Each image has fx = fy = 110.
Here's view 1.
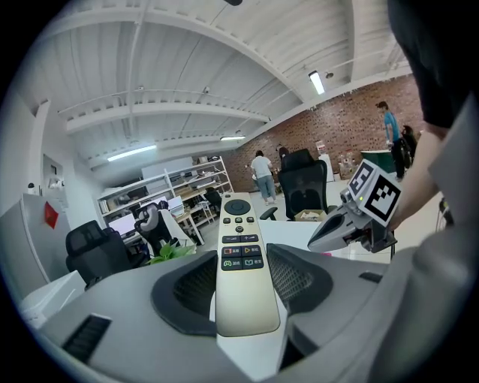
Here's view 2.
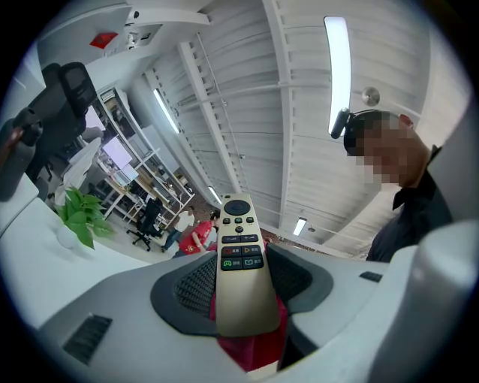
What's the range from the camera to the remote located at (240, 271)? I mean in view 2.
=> 0.09 m
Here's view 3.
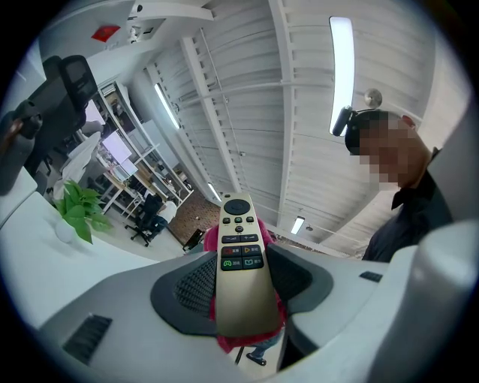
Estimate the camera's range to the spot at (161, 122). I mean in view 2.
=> 2.71 m
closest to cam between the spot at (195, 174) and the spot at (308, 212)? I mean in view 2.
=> the spot at (308, 212)
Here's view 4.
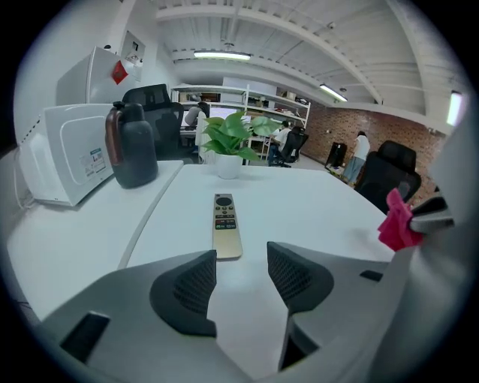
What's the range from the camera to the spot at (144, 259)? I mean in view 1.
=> 1.63 m
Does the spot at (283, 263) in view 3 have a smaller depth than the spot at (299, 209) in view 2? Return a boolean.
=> true
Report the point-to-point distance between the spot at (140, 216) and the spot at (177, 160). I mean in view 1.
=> 3.54 m
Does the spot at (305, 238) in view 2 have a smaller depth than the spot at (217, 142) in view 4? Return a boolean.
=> false
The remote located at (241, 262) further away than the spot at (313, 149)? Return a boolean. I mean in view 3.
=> false
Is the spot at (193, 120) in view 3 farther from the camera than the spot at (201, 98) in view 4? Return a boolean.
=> false
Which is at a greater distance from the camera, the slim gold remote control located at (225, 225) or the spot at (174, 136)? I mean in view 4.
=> the spot at (174, 136)
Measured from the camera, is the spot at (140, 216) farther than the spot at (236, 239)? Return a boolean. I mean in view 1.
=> true
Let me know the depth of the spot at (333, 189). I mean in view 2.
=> 1.87 m
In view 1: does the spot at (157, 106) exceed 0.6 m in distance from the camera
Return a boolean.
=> true
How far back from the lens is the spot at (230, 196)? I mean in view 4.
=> 0.27 m
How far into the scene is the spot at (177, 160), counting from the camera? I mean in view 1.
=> 4.11 m
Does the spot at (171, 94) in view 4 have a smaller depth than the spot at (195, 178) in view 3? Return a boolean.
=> true
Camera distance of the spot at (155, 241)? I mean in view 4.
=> 0.16 m
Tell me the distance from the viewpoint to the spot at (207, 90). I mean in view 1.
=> 1.68 m
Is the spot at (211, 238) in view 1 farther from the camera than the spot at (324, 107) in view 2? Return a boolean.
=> true
